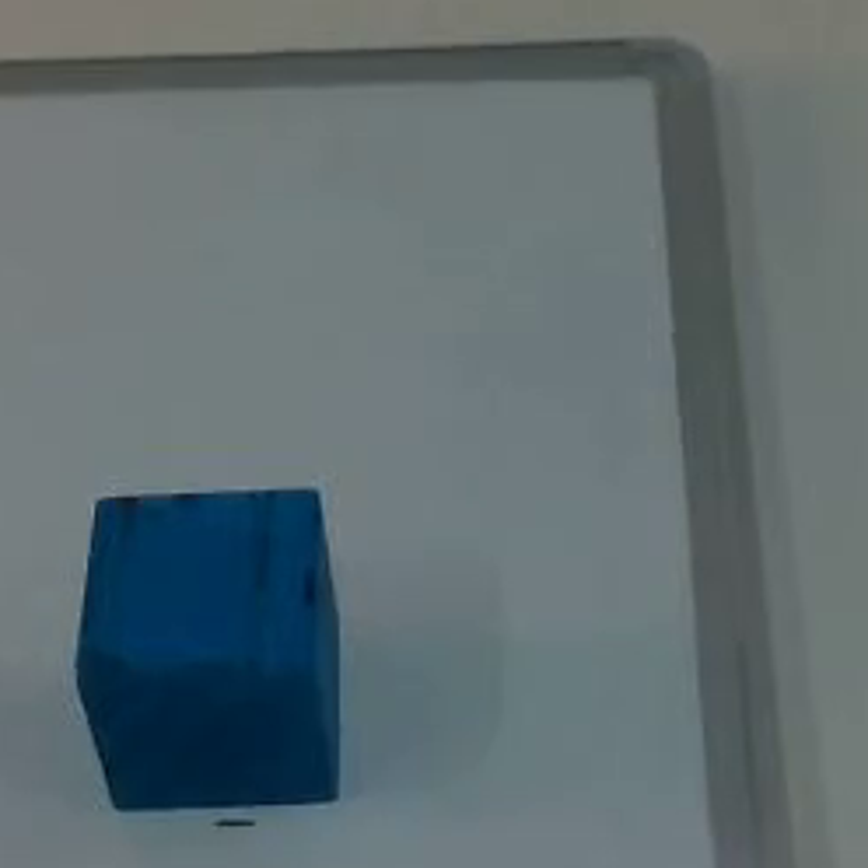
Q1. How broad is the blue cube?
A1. 5.3 cm

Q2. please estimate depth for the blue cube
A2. 42.4 cm

